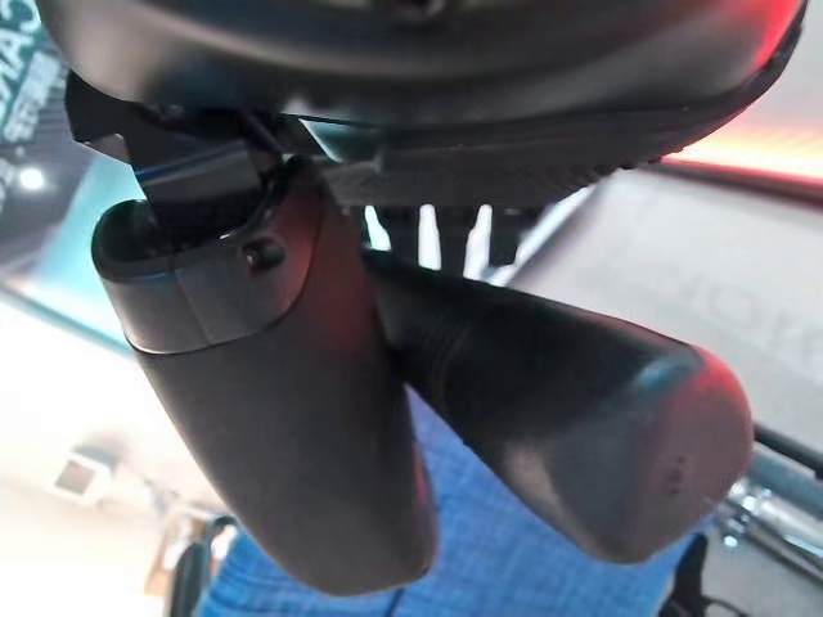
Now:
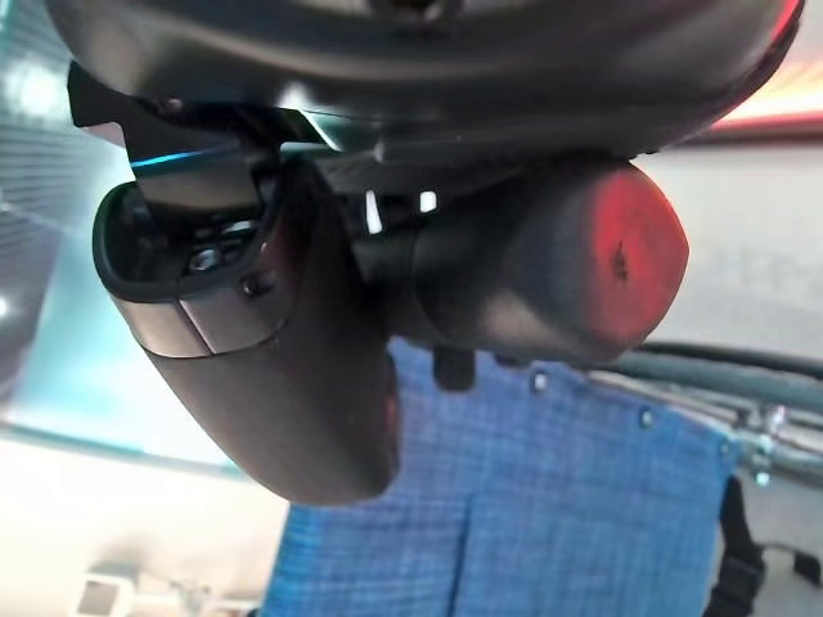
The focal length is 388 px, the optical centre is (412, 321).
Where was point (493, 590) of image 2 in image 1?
[440, 585]
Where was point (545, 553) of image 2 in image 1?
[497, 564]
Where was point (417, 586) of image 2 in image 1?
hidden
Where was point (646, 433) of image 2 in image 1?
hidden
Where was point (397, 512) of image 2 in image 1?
hidden
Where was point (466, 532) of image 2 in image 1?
hidden
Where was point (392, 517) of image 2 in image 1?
hidden
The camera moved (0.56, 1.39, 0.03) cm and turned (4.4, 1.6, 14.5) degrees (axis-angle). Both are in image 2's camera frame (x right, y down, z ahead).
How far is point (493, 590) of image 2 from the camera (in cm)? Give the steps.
In image 1: (440, 585)
Lens distortion: small
With the camera's turn undone = (440, 585) rotated by (-4.4, -1.6, -14.5) degrees = (503, 614)
Parallax in y = 614 - 590 = 24 px
Pixels from centre = 614 - 321 = 293 px
Depth = (focal length * move down - pixels from centre * move ahead) / parallax = (388 * 1.39 - 293 * 0.03) / 24 = (539.32 - 8.79) / 24 = 530.53 / 24 = 22.1 cm
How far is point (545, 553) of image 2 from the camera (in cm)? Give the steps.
In image 1: (497, 564)
Lens distortion: small
With the camera's turn undone = (497, 564) rotated by (-4.4, -1.6, -14.5) degrees = (554, 575)
Parallax in y = 575 - 553 = 22 px
Pixels from centre = 575 - 321 = 254 px
Depth = (focal length * move down - pixels from centre * move ahead) / parallax = (388 * 1.39 - 254 * 0.03) / 22 = (539.32 - 7.62) / 22 = 531.7 / 22 = 24.2 cm
